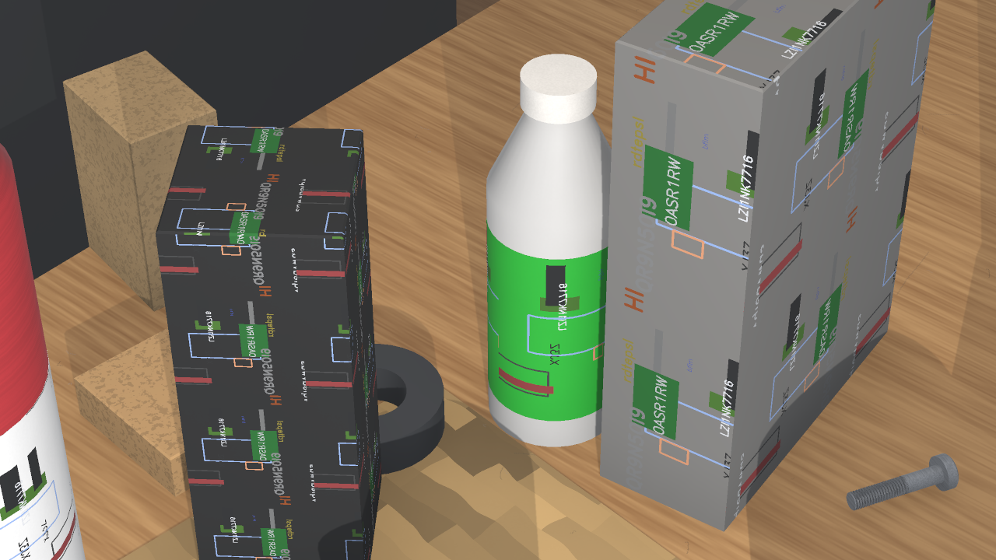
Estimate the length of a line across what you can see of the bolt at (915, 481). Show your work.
Actual span ≈ 4.9 cm
Endpoints: (848, 503), (956, 468)
Span in the image = √((956 - 848)² + (503 - 468)²) = 114 px
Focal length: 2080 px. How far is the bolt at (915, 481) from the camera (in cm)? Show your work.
Distance from the camera = focal length · actual span / span in the image = 2080 · 4.9 / 114 = 89.4 cm
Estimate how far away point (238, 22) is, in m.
1.396
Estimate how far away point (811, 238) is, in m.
0.815
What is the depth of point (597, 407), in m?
0.887
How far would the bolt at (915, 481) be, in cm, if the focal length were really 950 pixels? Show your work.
Distance from the camera = focal length · actual span / span in the image = 950 · 4.9 / 114 = 40.8 cm
